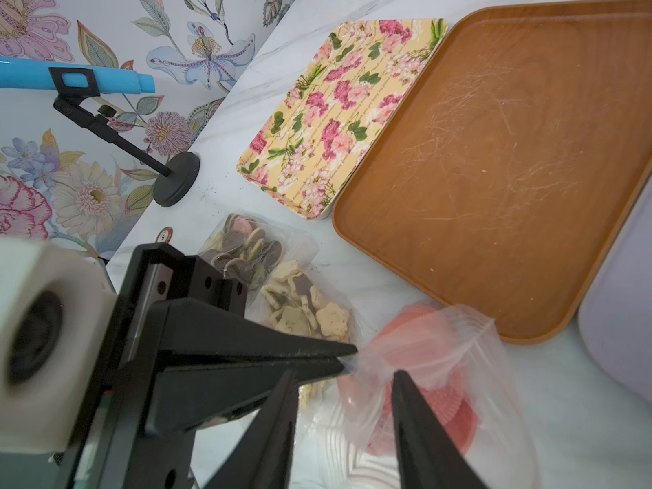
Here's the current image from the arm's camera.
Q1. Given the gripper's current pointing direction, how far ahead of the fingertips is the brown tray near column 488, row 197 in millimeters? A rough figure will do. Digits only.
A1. 170

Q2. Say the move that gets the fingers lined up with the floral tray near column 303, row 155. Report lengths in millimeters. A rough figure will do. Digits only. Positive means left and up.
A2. [62, 8]

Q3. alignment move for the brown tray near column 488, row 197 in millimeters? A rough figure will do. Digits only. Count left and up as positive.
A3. [-126, 6]

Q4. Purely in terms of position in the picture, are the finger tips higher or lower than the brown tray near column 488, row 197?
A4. lower

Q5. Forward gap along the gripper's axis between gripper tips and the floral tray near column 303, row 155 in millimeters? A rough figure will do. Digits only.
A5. 329

